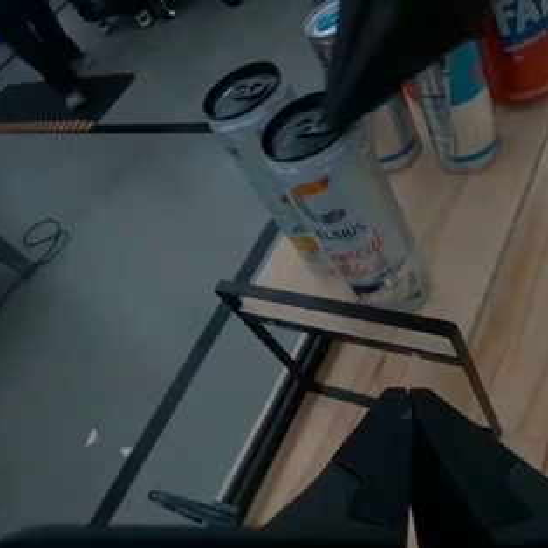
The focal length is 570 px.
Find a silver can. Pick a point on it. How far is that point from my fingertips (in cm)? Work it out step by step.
Where the fingertips would meet: at (412, 418), depth ≈ 11.0 cm
Silver can: at (318, 157), depth ≈ 30.5 cm
Ahead = object depth - fingertip depth = 30.5 - 11.0 = 19.5 cm
Right of the fingertips ≈ -3.2 cm
Down from the fingertips ≈ -10.6 cm
Total distance = √(ahead² + right² + down²) = √(19.5² + (-3.2)² + (-10.6)²) = 22.4 cm
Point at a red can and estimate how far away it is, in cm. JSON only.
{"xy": [524, 60], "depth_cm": 44.2}
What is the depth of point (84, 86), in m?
3.424
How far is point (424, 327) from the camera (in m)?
0.352
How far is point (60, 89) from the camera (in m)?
3.466
